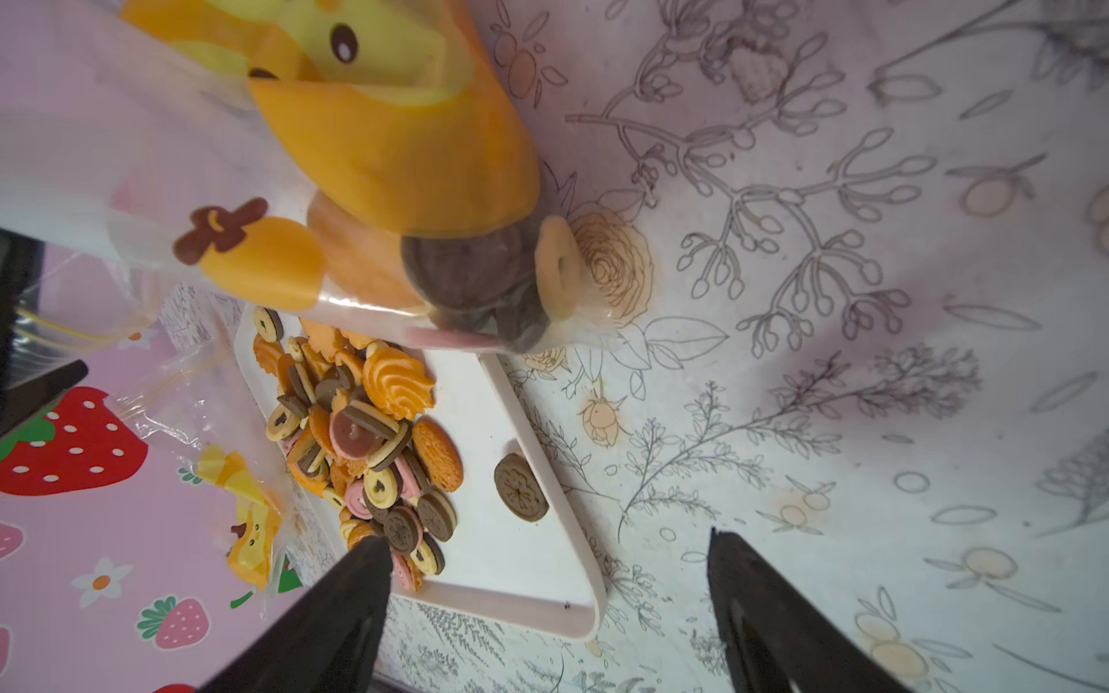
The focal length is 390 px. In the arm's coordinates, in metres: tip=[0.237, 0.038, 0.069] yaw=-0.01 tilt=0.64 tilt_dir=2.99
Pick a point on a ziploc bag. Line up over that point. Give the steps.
Ziploc bag: at (290, 152)
Spot straight below the gripper: (652, 435)
Offset right in the image ≈ -0.067 m
Offset up in the image ≈ 0.086 m
Image right, in the arm's axes = (cos(yaw), sin(yaw)) = (cos(-0.01), sin(-0.01)) = (1.000, -0.010)
Image up, in the arm's axes = (-sin(yaw), cos(yaw)) = (0.010, 1.000)
Move = offset right × image right + offset up × image up = -0.067 × (1.000, -0.010) + 0.086 × (0.010, 1.000) = (-0.066, 0.087) m
Target = tip + move = (0.237, 0.038) + (-0.066, 0.087) = (0.171, 0.125) m
Length of the move = √((-0.066)² + 0.087²) = 0.109 m
Lined up before moving (within 0.02 m)? 0.109 ≥ 0.02, so no
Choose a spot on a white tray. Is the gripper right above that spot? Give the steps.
White tray: at (521, 573)
Spot straight below the gripper: (652, 435)
Offset right in the image ≈ -0.067 m
Offset up in the image ≈ -0.117 m
Image right, in the arm's axes = (cos(yaw), sin(yaw)) = (cos(-0.01), sin(-0.01)) = (1.000, -0.010)
Image up, in the arm's axes = (-sin(yaw), cos(yaw)) = (0.010, 1.000)
Move = offset right × image right + offset up × image up = -0.067 × (1.000, -0.010) + (-0.117) × (0.010, 1.000) = (-0.068, -0.116) m
Target = tip + move = (0.237, 0.038) + (-0.068, -0.116) = (0.169, -0.078) m
Length of the move = √((-0.068)² + (-0.116)²) = 0.134 m
Lined up (within 0.02 m)? 0.134 ≥ 0.02, so no
